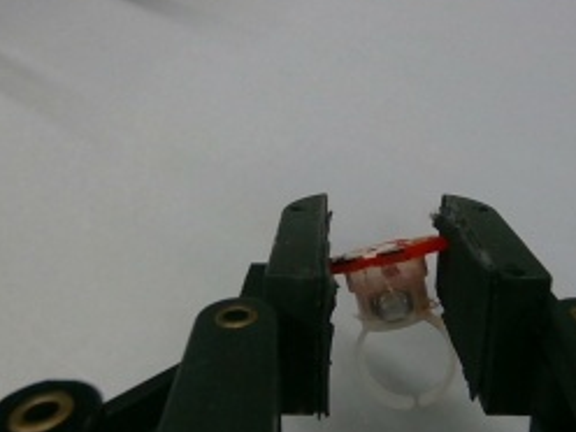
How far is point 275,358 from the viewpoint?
6.2cm

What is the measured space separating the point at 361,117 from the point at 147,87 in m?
0.084

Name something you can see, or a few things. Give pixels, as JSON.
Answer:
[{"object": "small ring", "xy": [389, 298]}]

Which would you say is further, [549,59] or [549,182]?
[549,59]

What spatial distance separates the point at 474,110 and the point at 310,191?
6.9cm

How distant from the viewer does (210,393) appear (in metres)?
0.057

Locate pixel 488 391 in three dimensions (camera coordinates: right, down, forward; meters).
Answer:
(0.030, 0.027, 0.074)

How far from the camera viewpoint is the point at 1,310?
15.0 cm

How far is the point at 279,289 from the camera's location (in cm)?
7.4

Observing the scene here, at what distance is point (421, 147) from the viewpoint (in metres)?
0.168

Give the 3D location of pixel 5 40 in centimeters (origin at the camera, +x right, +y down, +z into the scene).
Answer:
(-12.1, -7.6, 22.9)

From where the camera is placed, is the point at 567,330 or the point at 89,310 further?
the point at 89,310

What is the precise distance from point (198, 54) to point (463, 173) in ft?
0.386

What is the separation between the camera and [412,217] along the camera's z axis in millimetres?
152

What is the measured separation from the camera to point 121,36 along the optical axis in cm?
22.2

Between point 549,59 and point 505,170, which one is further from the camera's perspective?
point 549,59

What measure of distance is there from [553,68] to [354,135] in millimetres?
85

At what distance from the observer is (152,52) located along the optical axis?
214 millimetres
